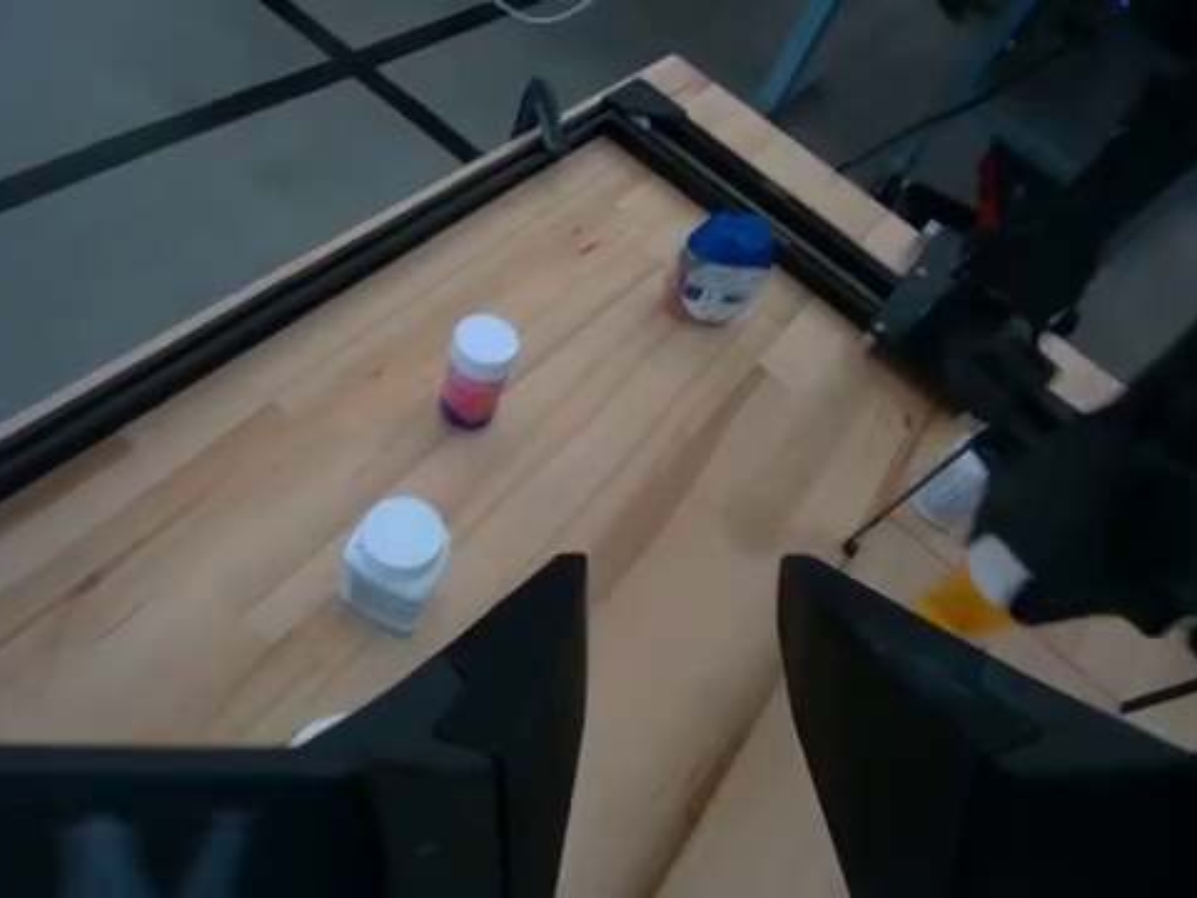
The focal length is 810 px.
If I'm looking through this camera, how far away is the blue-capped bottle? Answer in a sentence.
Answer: Relative to the camera, the blue-capped bottle sits at a depth of 59.8 centimeters.
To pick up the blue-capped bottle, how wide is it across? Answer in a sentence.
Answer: The real width of the blue-capped bottle is roughly 6.7 centimeters.
